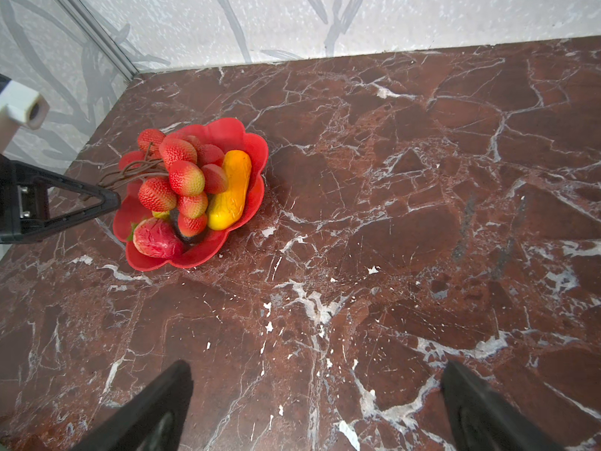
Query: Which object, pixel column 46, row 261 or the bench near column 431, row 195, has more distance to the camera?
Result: Pixel column 46, row 261 is farther.
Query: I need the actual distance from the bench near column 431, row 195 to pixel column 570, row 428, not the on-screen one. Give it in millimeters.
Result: About 239 mm, straight-line.
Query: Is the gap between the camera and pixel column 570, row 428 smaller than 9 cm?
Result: Nope.
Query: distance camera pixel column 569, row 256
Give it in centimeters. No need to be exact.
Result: Somewhere near 25 cm.
